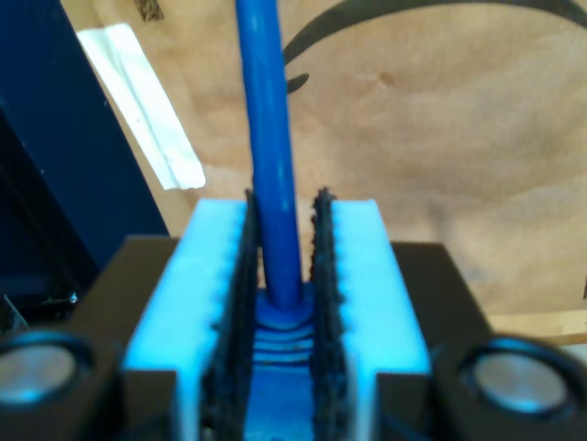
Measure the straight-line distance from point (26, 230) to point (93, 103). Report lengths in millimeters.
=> 179
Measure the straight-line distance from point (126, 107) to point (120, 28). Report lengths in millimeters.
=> 71
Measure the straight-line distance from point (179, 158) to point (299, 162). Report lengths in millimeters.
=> 113
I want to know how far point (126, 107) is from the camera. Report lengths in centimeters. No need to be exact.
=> 50
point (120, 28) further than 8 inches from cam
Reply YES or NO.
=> YES
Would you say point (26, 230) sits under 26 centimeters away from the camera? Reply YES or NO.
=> NO
